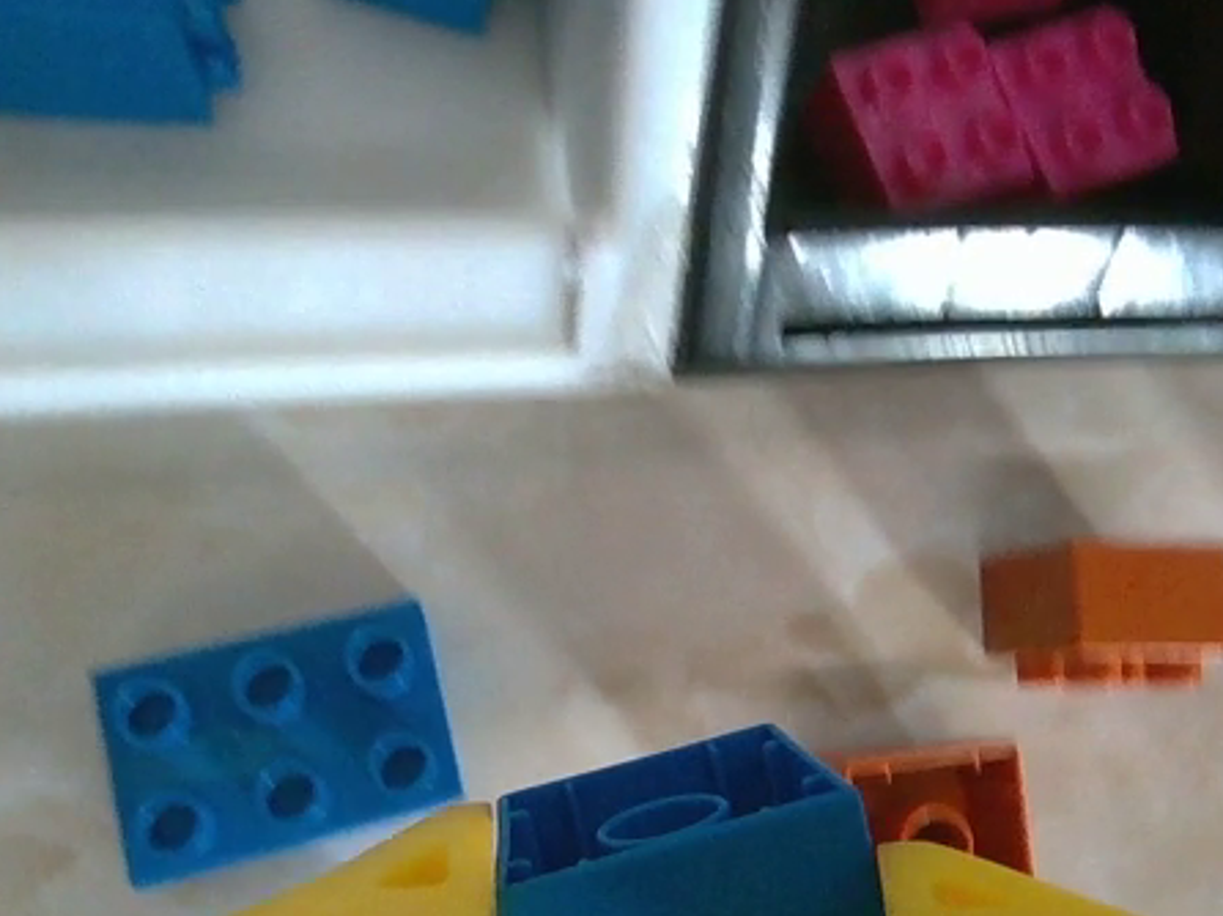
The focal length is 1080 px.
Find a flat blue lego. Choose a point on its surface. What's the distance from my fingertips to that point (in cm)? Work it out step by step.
Where the fingertips would meet: at (701, 891), depth ≈ 9.4 cm
Flat blue lego: at (272, 736), depth ≈ 15.7 cm
Ahead = object depth - fingertip depth = 15.7 - 9.4 = 6.3 cm
Right of the fingertips ≈ -6.2 cm
Down from the fingertips ≈ 0.1 cm
Distance = √(ahead² + right² + down²) = √(6.3² + (-6.2)² + 0.1²) = 8.8 cm
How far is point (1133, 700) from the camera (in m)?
0.213
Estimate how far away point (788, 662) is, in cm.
19.8
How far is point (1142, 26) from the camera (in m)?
0.218
